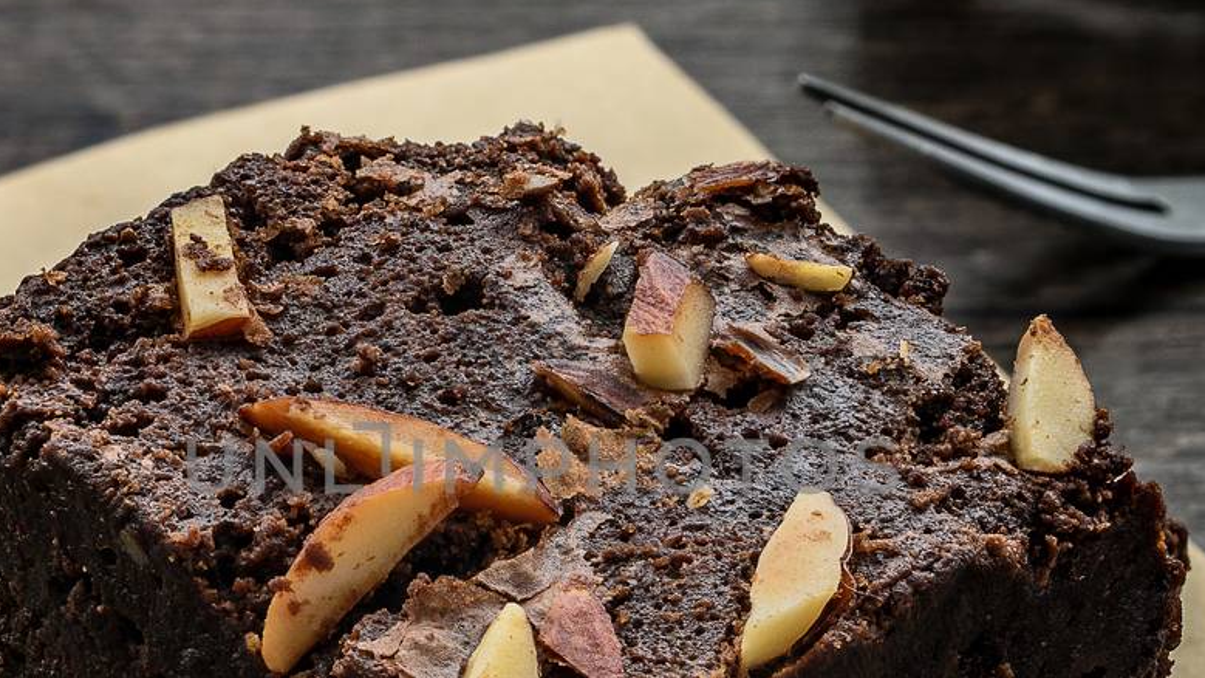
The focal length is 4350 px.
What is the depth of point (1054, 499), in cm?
29.1
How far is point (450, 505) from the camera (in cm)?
28.6
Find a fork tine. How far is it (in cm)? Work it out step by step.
Location: (989, 152)
Endpoints: (797, 82), (1164, 211)
Span in the image = sqrt((1164 - 797)**2 + (211 - 82)**2) = 389 px
Physical span ~ 3.4 cm
Depth = focal length * physical span / span in the image = 4350 * 3.4 / 389 = 38.0 cm
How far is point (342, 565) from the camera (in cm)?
28.1
